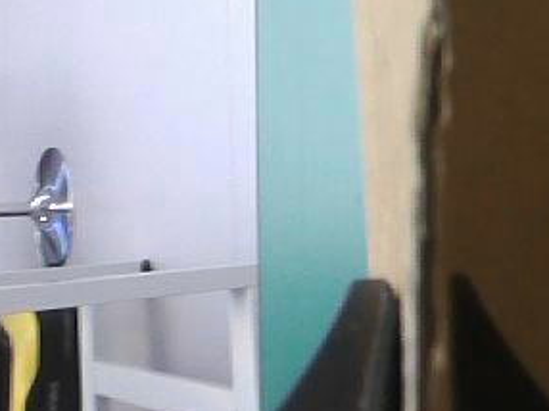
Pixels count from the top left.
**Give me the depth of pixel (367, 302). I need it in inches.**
4.3in

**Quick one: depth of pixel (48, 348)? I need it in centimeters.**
284.0cm

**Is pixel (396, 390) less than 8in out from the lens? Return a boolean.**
true

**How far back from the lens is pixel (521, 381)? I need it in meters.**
0.090m

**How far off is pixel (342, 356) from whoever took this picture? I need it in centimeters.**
9.7cm

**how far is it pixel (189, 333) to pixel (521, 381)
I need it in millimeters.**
2183mm

